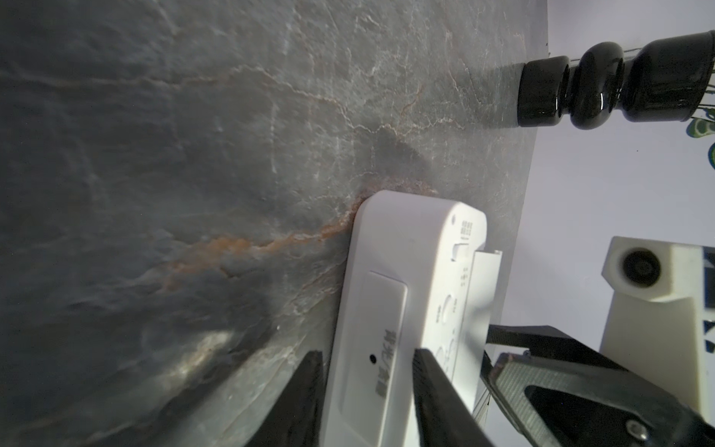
Q: Depth check: is pixel (467, 112) in front of pixel (123, 131) from the camera's point of view? (Y/N)
A: N
Q: What's the camera depth reading for pixel (328, 398) (cm)?
A: The camera is 12.0cm from pixel (328, 398).
Q: Between pixel (543, 47) and pixel (539, 432), which is at greater depth?
A: Pixel (543, 47) is the more distant one.
Q: Give me the range from the camera to pixel (193, 169). Give it in cm.
A: About 7.2cm from the camera.
Q: In this picture, how far from the camera is pixel (181, 116) (cm)?
A: I'd estimate 6.9cm.
Q: Can you estimate how far pixel (123, 131) is from pixel (328, 398) (cm)?
A: 12.0cm
